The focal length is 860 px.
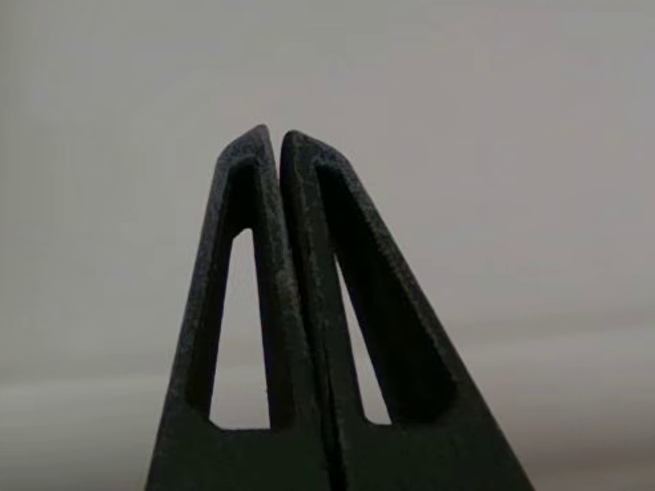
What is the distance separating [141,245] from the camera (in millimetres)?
260

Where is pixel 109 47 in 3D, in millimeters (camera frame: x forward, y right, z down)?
(305, -81, -73)

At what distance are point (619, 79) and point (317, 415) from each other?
0.270 m

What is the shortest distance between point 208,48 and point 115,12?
4.1cm

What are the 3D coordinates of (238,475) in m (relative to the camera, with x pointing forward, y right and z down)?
(0.077, -0.008, 0.021)

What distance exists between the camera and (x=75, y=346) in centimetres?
23.9

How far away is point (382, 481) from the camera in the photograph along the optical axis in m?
0.077

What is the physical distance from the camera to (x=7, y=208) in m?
0.263

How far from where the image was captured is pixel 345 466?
7.8 cm

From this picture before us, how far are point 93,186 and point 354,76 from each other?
0.102 meters

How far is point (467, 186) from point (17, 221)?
0.478 feet

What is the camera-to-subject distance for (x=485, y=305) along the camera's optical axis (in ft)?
0.863

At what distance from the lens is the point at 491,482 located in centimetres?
7.8

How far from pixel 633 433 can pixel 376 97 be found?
0.134 metres

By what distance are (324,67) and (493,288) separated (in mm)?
102

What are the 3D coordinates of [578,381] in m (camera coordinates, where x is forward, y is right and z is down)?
(0.250, 0.068, 0.037)

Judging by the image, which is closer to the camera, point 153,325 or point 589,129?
point 153,325

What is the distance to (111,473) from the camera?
227 millimetres

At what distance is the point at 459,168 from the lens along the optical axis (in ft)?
0.954

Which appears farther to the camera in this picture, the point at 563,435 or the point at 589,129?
the point at 589,129
